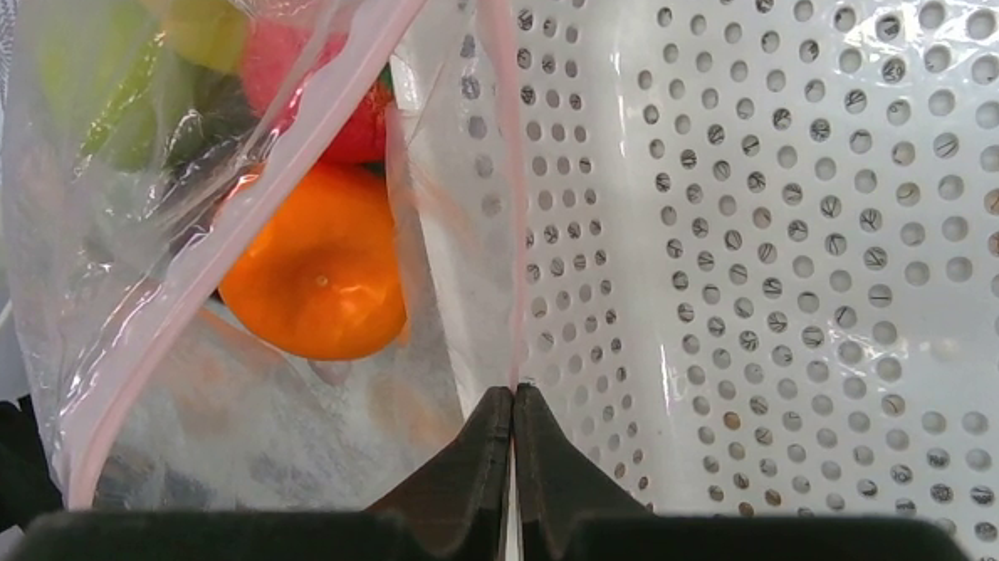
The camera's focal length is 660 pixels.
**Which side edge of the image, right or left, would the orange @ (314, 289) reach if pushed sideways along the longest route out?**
Right

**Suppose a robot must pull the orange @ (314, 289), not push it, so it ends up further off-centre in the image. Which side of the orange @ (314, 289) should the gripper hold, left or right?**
Left

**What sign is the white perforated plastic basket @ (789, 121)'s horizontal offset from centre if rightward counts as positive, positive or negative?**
Positive

